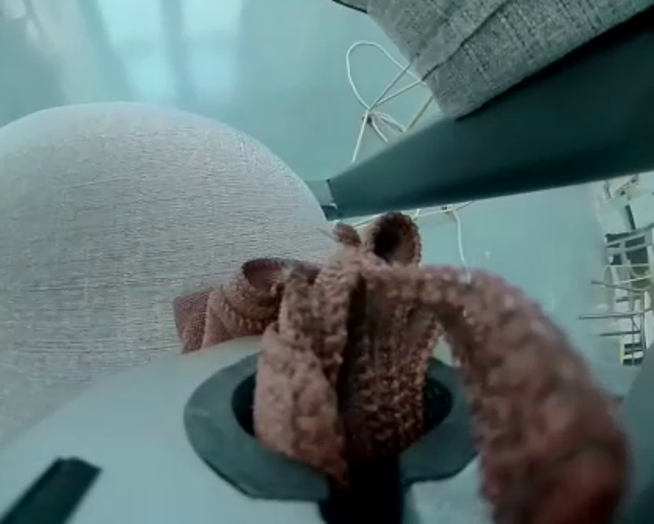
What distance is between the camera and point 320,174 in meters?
0.604

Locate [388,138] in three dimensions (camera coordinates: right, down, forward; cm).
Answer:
(19.9, -38.9, 67.5)

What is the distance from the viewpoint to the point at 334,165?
0.617 meters

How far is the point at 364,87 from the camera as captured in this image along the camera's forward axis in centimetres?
67.8

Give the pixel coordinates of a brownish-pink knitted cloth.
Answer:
(359, 327)

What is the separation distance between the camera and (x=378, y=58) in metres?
0.718

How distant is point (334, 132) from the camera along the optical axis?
0.626 meters

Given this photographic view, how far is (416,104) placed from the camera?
2.406 ft

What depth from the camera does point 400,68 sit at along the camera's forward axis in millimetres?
743

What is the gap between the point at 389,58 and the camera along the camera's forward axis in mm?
735

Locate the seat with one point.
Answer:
[61, 264]
